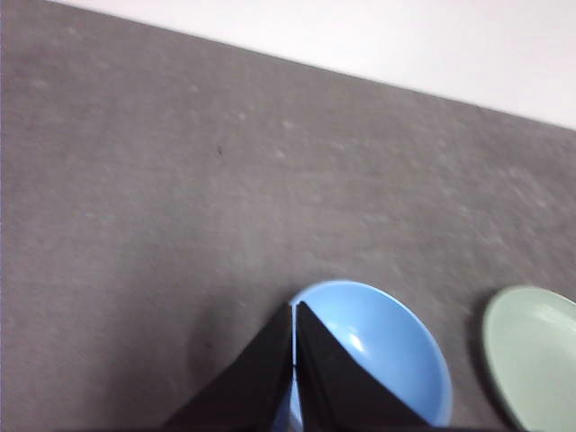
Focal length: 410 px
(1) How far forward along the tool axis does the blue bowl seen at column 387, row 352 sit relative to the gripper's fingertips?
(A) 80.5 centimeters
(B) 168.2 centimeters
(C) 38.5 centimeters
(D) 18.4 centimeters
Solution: (D) 18.4 centimeters
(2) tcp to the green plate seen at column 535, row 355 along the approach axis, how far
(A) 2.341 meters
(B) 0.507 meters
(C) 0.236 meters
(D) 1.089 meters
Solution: (C) 0.236 meters
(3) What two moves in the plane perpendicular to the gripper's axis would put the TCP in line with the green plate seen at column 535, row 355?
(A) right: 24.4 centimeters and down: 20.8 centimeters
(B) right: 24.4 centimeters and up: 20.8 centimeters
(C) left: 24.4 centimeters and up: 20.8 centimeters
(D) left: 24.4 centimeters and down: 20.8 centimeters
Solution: (A) right: 24.4 centimeters and down: 20.8 centimeters
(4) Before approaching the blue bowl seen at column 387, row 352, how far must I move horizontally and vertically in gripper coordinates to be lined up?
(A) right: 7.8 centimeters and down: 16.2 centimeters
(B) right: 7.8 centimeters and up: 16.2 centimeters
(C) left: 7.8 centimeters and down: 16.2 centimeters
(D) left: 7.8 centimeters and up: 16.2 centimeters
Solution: (A) right: 7.8 centimeters and down: 16.2 centimeters
